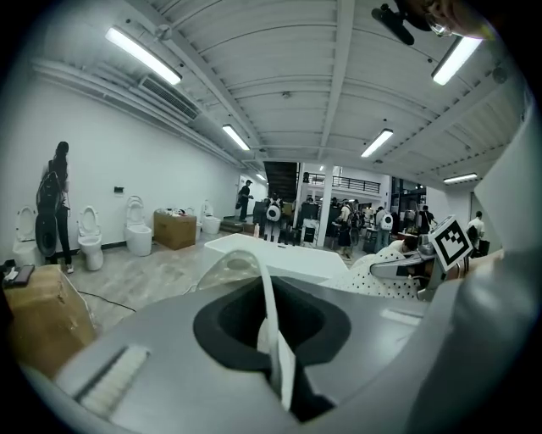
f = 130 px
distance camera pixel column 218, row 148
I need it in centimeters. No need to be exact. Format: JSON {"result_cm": 344}
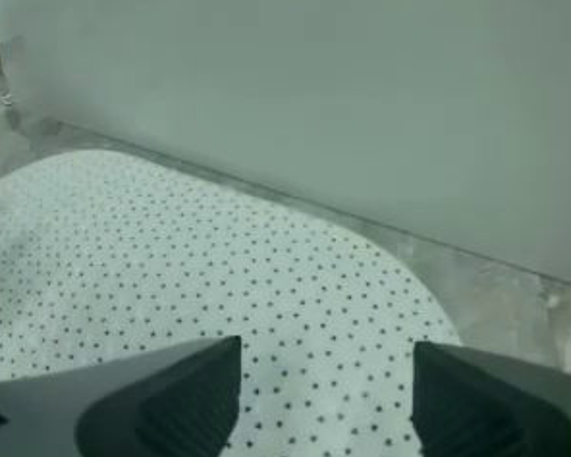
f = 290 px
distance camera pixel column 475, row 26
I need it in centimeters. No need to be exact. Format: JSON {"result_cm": 26}
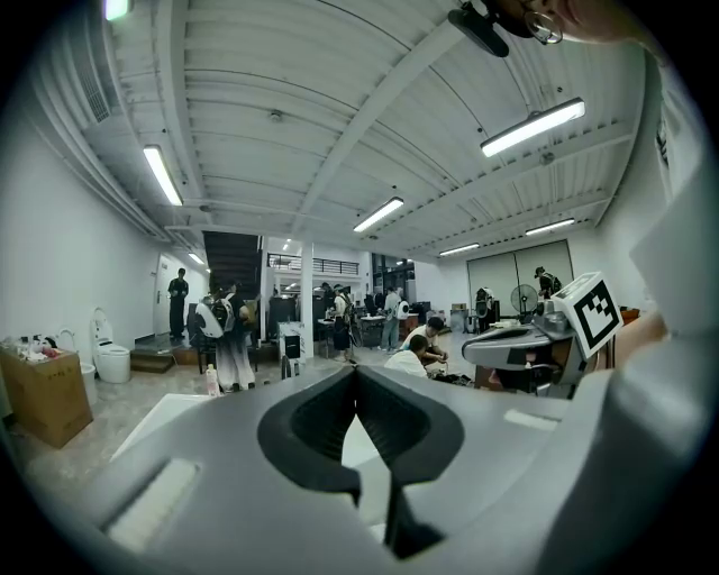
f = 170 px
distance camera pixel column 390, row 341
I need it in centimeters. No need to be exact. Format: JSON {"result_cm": 396}
